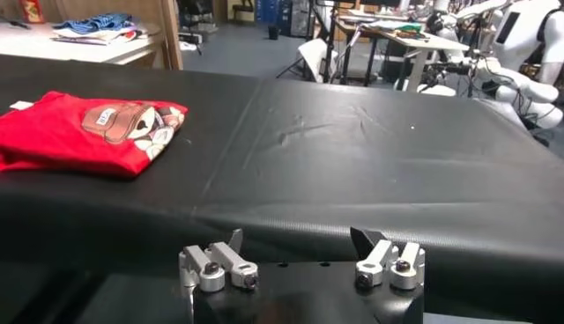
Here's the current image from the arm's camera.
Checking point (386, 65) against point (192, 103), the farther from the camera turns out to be point (386, 65).
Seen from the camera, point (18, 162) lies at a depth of 387 millimetres.
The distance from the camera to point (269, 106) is 641 millimetres.
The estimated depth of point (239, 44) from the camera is 5022 millimetres.
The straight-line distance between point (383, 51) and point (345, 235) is 4199 millimetres.
